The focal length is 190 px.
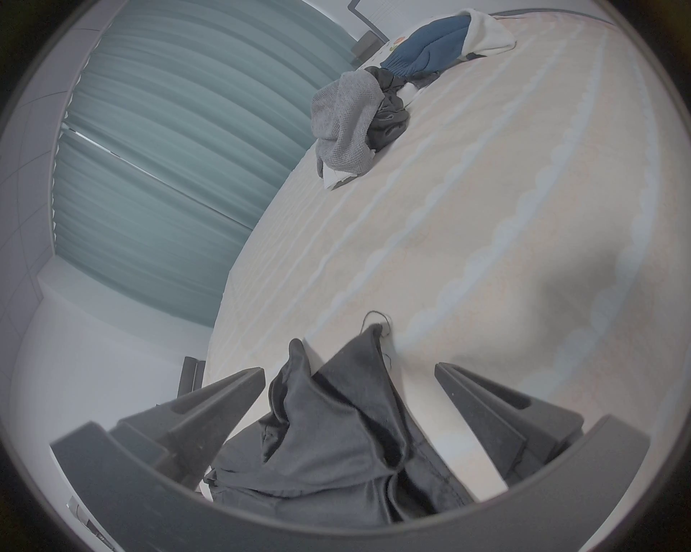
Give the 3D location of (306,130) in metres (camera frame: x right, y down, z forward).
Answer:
(-0.287, -1.073, 1.147)

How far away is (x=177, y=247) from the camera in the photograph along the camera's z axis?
139.5 cm

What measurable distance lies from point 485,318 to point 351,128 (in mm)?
289

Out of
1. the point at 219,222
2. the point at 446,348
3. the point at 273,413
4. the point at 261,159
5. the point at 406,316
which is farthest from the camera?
the point at 219,222

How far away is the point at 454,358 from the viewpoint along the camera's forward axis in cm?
9.9

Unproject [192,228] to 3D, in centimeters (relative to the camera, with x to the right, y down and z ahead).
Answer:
(-135.3, -42.2, 134.2)

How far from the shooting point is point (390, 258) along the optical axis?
17.1 centimetres

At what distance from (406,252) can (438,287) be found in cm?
4.7

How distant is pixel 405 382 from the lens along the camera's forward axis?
0.115m

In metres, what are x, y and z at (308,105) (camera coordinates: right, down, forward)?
(-0.263, -1.222, 1.031)

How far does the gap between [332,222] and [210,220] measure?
160.1 cm

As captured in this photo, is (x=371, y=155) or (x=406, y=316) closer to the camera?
(x=406, y=316)

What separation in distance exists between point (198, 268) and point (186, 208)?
0.653 m

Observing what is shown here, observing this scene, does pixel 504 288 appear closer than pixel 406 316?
Yes

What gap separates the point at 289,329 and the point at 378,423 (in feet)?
0.610

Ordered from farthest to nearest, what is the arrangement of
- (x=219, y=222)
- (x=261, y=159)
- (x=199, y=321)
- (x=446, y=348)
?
(x=199, y=321) > (x=219, y=222) > (x=261, y=159) > (x=446, y=348)

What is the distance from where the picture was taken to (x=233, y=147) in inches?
42.00

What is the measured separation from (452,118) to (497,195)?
157 mm

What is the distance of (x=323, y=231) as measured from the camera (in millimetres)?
301

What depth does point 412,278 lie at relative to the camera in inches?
5.74

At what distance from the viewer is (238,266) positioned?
1019 mm

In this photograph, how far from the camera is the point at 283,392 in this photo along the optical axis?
20.3 centimetres

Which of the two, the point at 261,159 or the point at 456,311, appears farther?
the point at 261,159
